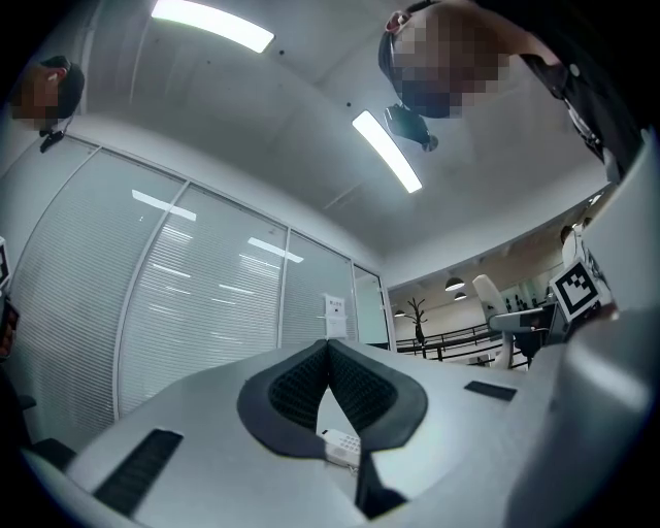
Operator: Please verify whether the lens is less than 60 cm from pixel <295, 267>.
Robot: Nope
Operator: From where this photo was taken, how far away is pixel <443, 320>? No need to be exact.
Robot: 512 cm
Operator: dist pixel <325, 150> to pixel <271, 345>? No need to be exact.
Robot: 241 cm
